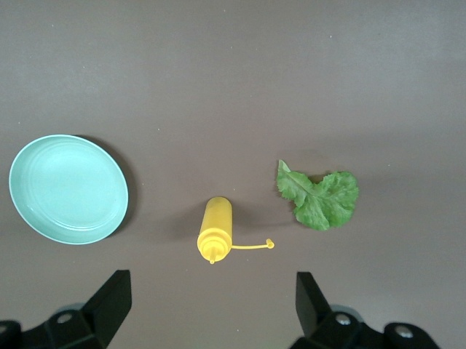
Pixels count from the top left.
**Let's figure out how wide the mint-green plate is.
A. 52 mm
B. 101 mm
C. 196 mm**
C. 196 mm

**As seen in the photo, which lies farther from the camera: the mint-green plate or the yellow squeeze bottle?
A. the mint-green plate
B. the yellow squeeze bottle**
A. the mint-green plate

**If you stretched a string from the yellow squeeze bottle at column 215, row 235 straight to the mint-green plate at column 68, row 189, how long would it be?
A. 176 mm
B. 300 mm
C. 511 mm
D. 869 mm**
B. 300 mm

